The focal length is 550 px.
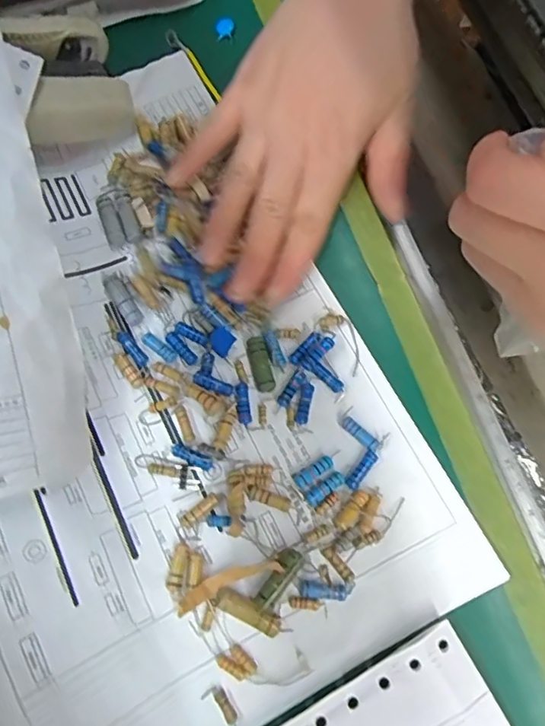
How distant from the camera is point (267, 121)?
250 mm

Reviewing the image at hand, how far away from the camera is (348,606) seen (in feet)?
0.69

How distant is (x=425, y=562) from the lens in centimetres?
21.3

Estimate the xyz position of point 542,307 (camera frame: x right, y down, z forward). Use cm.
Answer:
(9.2, -1.9, 18.9)

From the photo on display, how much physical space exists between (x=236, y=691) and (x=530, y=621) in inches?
4.36

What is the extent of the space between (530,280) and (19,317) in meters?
0.18

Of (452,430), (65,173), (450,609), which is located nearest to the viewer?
(450,609)

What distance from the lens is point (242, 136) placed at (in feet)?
0.83

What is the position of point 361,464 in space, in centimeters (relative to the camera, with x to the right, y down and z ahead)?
(3.6, 4.1, 22.4)

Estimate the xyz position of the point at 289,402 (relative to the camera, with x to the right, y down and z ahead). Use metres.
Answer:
(0.007, 0.017, 0.232)

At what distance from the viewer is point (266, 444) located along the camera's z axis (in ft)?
0.75

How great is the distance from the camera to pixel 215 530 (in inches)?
8.54

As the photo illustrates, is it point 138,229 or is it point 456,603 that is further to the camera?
point 138,229

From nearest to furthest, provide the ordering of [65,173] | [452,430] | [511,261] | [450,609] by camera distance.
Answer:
[511,261], [450,609], [452,430], [65,173]

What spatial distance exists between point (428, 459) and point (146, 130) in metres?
0.21

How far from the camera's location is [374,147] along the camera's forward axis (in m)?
0.25

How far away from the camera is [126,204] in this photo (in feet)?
0.83

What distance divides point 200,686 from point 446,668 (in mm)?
87

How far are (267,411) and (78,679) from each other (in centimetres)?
11.6

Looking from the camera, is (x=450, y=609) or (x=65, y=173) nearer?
(x=450, y=609)

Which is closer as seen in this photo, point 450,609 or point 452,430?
point 450,609

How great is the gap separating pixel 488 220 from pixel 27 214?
171 millimetres

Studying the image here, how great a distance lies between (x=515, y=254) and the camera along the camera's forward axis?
0.18 meters
